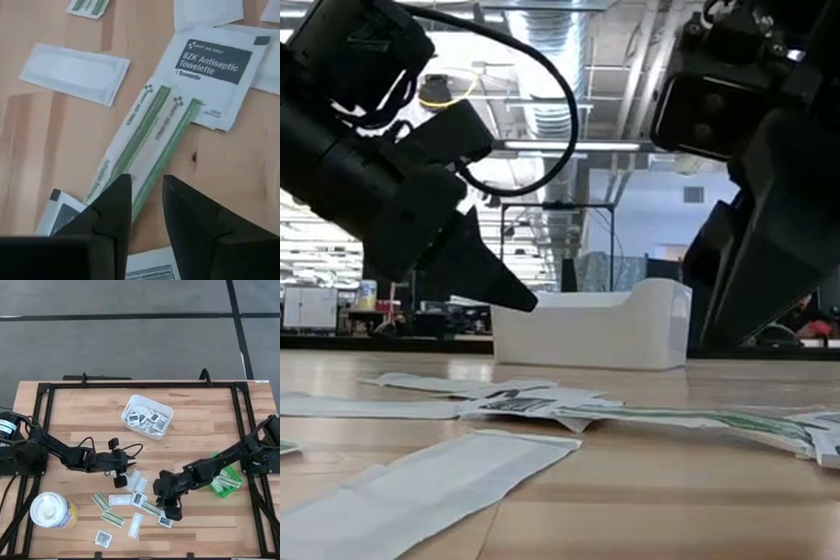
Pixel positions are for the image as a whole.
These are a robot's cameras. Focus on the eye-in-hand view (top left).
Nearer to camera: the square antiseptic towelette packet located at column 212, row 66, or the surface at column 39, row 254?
the surface at column 39, row 254
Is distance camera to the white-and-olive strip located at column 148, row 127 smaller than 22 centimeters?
yes
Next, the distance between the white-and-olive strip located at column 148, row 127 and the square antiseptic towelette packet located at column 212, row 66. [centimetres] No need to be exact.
5 centimeters
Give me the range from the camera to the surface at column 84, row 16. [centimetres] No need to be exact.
18 centimeters
